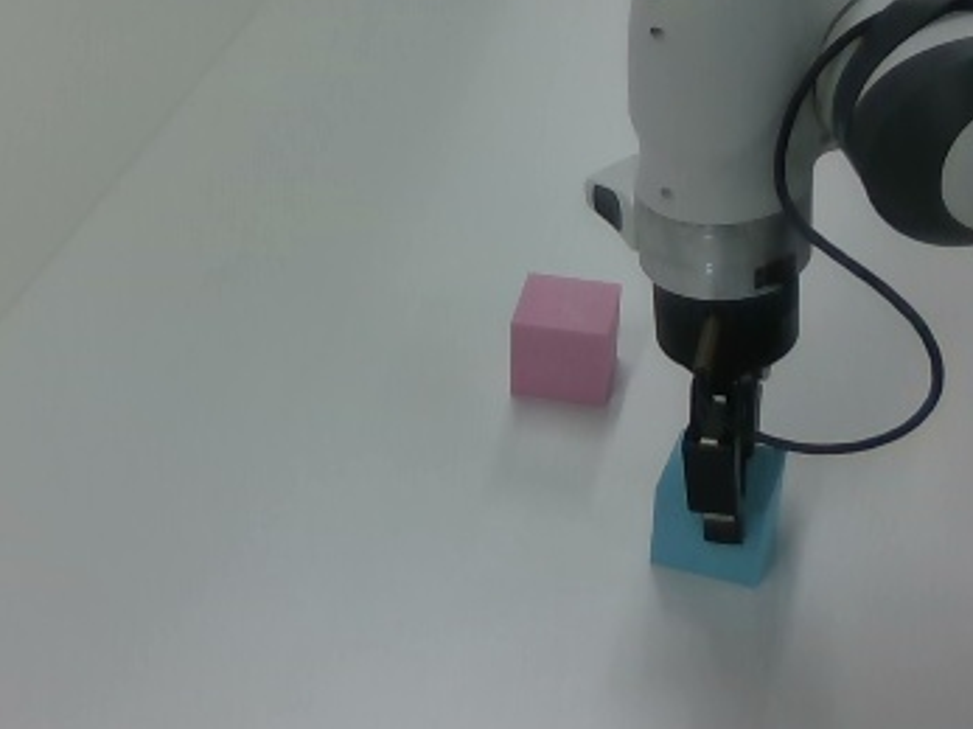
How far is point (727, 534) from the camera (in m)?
0.957
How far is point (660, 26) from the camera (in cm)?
78.9
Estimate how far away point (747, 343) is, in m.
0.885
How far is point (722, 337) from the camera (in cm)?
88.4
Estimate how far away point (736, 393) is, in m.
0.906
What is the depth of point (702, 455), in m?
0.898
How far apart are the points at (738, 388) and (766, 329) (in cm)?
4.1
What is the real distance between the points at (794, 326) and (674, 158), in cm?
13.9
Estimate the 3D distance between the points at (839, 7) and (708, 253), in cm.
13.2
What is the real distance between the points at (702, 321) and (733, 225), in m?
0.068
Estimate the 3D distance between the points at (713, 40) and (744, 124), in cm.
4.6
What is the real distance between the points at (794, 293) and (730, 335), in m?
0.043
